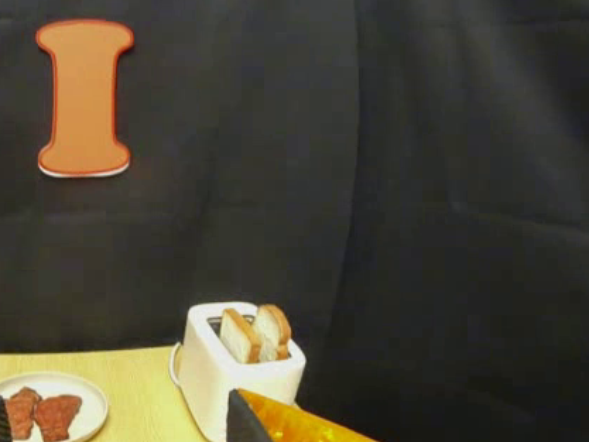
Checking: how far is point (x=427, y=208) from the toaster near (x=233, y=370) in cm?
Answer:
About 50.7 cm apart.
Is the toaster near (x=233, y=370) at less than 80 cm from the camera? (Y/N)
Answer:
Y
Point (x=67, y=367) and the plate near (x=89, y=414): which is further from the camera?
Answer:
Point (x=67, y=367).
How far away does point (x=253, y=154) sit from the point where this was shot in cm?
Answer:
Looks like 85.5 cm.
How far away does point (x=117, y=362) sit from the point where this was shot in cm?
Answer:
Its depth is about 73.2 cm.
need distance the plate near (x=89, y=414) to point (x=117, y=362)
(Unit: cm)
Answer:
Roughly 18.0 cm in a straight line.
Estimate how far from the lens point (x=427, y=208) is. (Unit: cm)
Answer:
Around 83.1 cm.
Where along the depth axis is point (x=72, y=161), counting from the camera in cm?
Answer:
69.4 cm or so.
